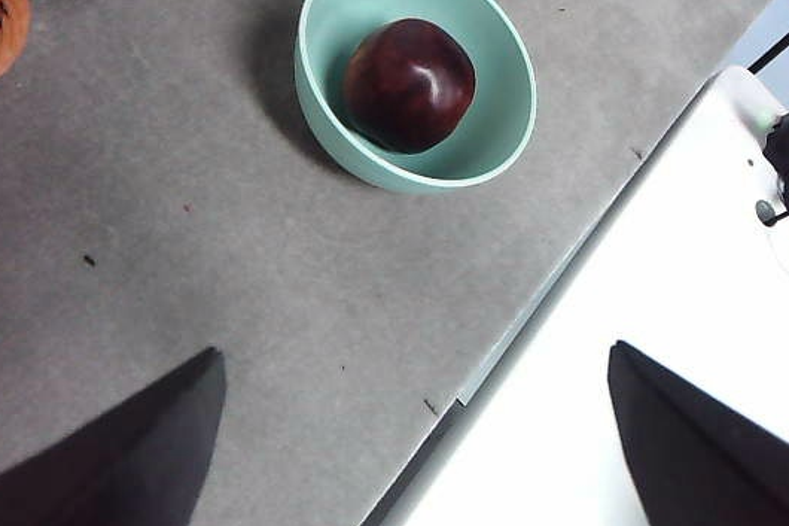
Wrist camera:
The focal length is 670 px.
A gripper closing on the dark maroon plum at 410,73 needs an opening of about 2.2 inches.
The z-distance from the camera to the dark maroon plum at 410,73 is 11.7 inches.
